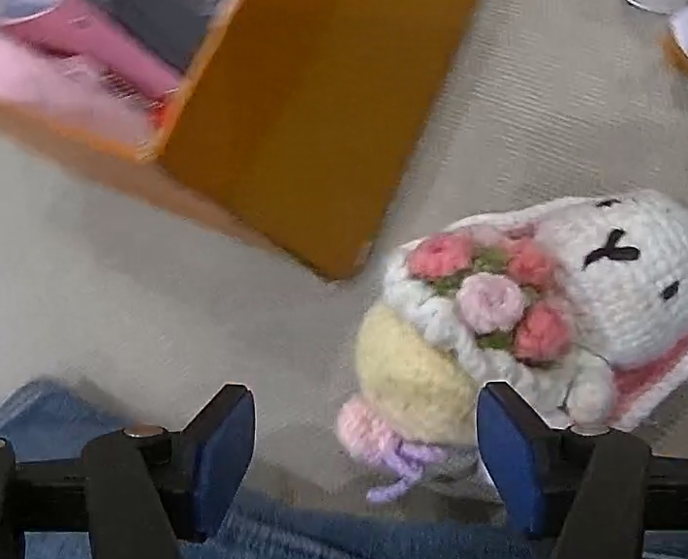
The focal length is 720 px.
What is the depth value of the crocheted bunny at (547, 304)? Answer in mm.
About 185 mm
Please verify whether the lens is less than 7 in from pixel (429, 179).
No
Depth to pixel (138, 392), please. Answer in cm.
About 34.5 cm
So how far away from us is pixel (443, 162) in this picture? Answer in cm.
About 29.0 cm
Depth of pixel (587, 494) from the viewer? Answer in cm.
About 8.4 cm
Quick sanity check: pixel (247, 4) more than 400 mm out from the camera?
No
